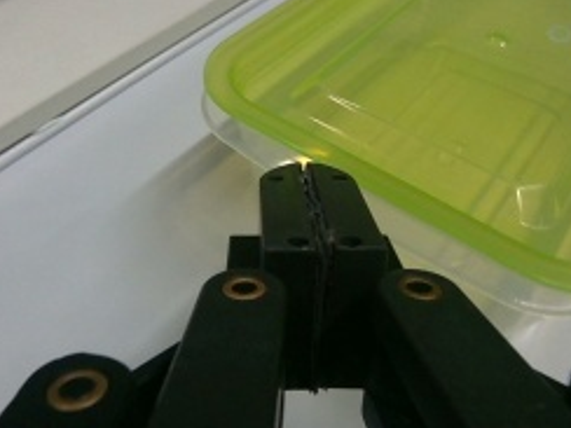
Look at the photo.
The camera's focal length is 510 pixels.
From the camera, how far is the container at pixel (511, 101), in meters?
Roughly 0.203m from the viewpoint.
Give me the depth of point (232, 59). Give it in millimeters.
Somewhere near 171mm.
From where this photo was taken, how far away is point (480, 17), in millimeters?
Somewhere near 234mm.
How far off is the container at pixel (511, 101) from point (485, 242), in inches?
Roughly 4.4in.
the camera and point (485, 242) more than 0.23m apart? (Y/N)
N
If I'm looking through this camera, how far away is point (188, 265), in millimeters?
Somewhere near 149mm.
